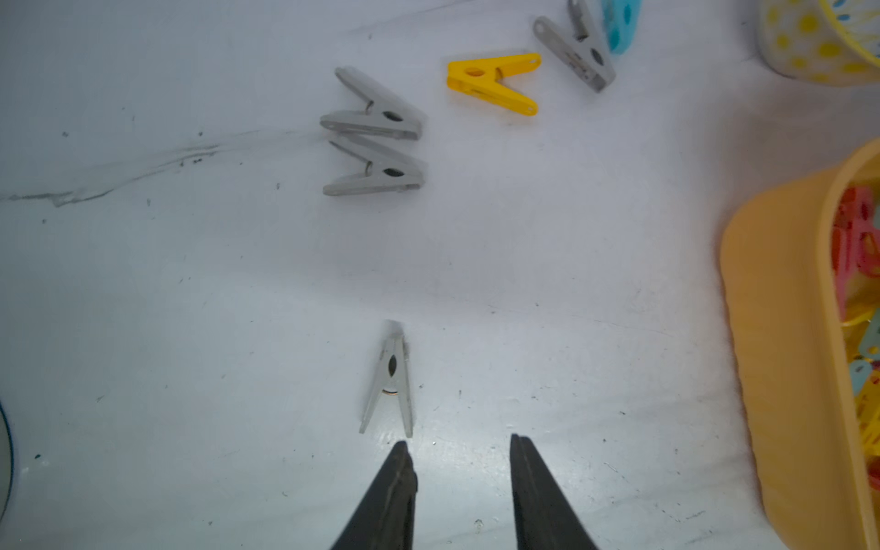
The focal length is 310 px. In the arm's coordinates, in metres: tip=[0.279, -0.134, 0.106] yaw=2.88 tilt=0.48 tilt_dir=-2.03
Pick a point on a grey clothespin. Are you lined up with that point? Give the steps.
Grey clothespin: pixel (393, 376)
Going straight down, the gripper lands at: (436, 364)
Gap right in the image ~ -0.025 m
Gap up in the image ~ -0.006 m
Image right, in the arm's axes = (cos(yaw), sin(yaw)) = (cos(2.88), sin(2.88)) = (-0.966, 0.259)
Image up, in the arm's axes = (-sin(yaw), cos(yaw)) = (-0.259, -0.966)
Move = gap right * image right + gap up * image up = -0.025 * (-0.966, 0.259) + (-0.006) * (-0.259, -0.966) = (0.026, -0.001) m
Target = tip + move = (0.279, -0.134) + (0.026, -0.001) = (0.305, -0.135) m
Distance to move = sqrt(0.026**2 + (-0.001)**2) = 0.026 m
Lined up (within 0.02 m)? 0.026 >= 0.02, so no
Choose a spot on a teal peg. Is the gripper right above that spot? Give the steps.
Teal peg: pixel (619, 24)
Going straight down, the gripper lands at: (436, 364)
Gap right in the image ~ 0.109 m
Gap up in the image ~ 0.191 m
Image right, in the arm's axes = (cos(yaw), sin(yaw)) = (cos(2.88), sin(2.88)) = (-0.966, 0.259)
Image up, in the arm's axes = (-sin(yaw), cos(yaw)) = (-0.259, -0.966)
Move = gap right * image right + gap up * image up = 0.109 * (-0.966, 0.259) + 0.191 * (-0.259, -0.966) = (-0.155, -0.156) m
Target = tip + move = (0.279, -0.134) + (-0.155, -0.156) = (0.124, -0.290) m
Distance to move = sqrt((-0.155)**2 + (-0.156)**2) = 0.220 m
Lined up (within 0.02 m)? 0.220 >= 0.02, so no
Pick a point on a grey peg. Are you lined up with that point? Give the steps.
Grey peg: pixel (576, 47)
Going straight down, the gripper lands at: (436, 364)
Gap right in the image ~ 0.083 m
Gap up in the image ~ 0.177 m
Image right, in the arm's axes = (cos(yaw), sin(yaw)) = (cos(2.88), sin(2.88)) = (-0.966, 0.259)
Image up, in the arm's axes = (-sin(yaw), cos(yaw)) = (-0.259, -0.966)
Move = gap right * image right + gap up * image up = 0.083 * (-0.966, 0.259) + 0.177 * (-0.259, -0.966) = (-0.126, -0.149) m
Target = tip + move = (0.279, -0.134) + (-0.126, -0.149) = (0.153, -0.283) m
Distance to move = sqrt((-0.126)**2 + (-0.149)**2) = 0.195 m
Lined up (within 0.02 m)? 0.195 >= 0.02, so no
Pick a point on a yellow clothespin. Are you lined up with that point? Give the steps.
Yellow clothespin: pixel (495, 82)
Going straight down, the gripper lands at: (436, 364)
Gap right in the image ~ 0.034 m
Gap up in the image ~ 0.154 m
Image right, in the arm's axes = (cos(yaw), sin(yaw)) = (cos(2.88), sin(2.88)) = (-0.966, 0.259)
Image up, in the arm's axes = (-sin(yaw), cos(yaw)) = (-0.259, -0.966)
Move = gap right * image right + gap up * image up = 0.034 * (-0.966, 0.259) + 0.154 * (-0.259, -0.966) = (-0.073, -0.140) m
Target = tip + move = (0.279, -0.134) + (-0.073, -0.140) = (0.206, -0.274) m
Distance to move = sqrt((-0.073)**2 + (-0.140)**2) = 0.158 m
Lined up (within 0.02 m)? 0.158 >= 0.02, so no
